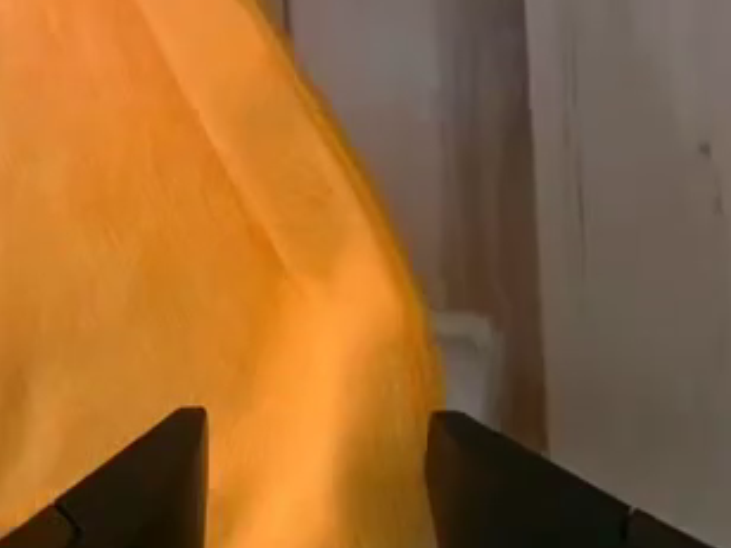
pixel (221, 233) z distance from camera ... 14.9 centimeters
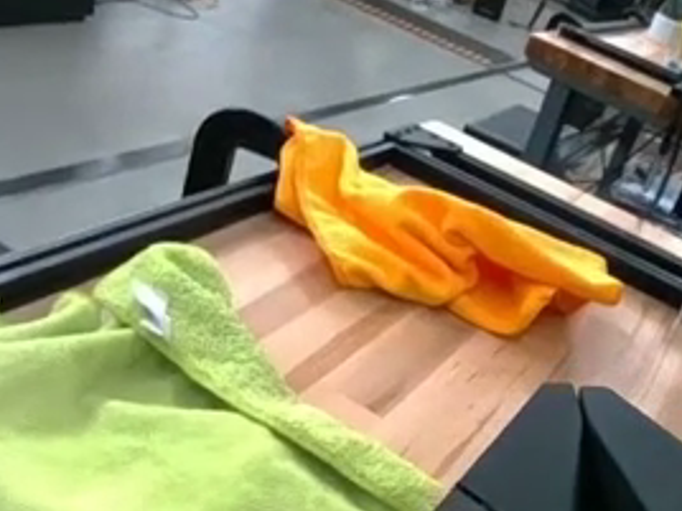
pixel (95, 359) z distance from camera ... 40.1 centimeters
